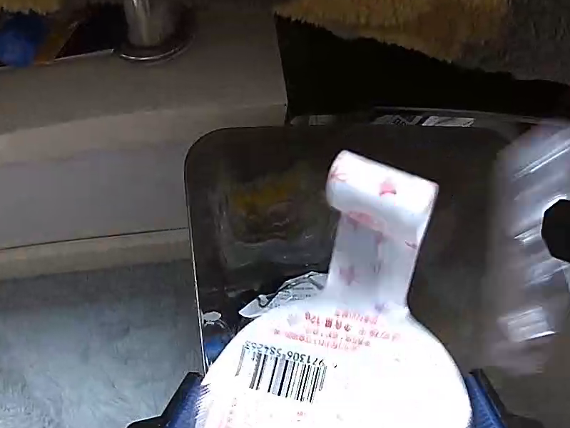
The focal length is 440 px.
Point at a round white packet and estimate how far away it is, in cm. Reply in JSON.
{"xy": [334, 416], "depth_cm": 9.4}
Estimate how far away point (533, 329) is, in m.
0.21
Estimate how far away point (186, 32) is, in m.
0.22
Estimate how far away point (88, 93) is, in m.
0.20
